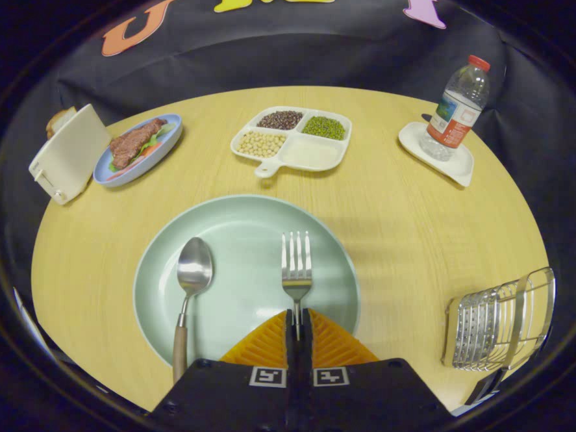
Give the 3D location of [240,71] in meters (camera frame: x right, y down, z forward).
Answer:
(-0.163, -0.524, 0.494)

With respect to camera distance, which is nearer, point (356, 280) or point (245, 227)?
point (356, 280)

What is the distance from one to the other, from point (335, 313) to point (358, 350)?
3.10 inches

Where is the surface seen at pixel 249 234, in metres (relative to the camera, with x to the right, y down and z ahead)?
(-0.038, 0.021, 0.206)

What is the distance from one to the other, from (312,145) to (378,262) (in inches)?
7.75

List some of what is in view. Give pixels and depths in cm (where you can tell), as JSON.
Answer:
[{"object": "white dish", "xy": [454, 164], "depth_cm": 26.0}, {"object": "white toaster", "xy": [67, 153]}, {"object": "metal fork", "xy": [297, 269]}, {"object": "spoon", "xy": [191, 288], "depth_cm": 17.2}, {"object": "wire cutlery holder", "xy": [500, 321]}, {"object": "pale green plate", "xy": [247, 217], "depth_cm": 21.3}]

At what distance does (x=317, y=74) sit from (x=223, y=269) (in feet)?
2.248

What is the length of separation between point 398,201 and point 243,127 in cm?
28.8

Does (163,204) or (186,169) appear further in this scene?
(186,169)

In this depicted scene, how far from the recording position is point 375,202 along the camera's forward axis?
0.757ft

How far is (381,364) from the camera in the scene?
57 mm

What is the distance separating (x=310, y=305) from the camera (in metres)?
0.164

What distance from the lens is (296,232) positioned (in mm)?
200

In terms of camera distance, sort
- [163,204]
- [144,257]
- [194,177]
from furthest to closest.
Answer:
[194,177] → [163,204] → [144,257]

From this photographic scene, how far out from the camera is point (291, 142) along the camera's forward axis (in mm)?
281

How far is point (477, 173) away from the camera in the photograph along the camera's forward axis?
0.259 m

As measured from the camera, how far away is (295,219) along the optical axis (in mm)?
201

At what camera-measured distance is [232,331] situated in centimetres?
15.4
